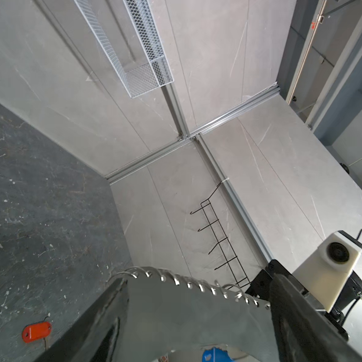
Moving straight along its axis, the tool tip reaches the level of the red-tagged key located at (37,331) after 13 cm.
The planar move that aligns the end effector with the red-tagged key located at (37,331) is 26 cm to the left and 28 cm down.
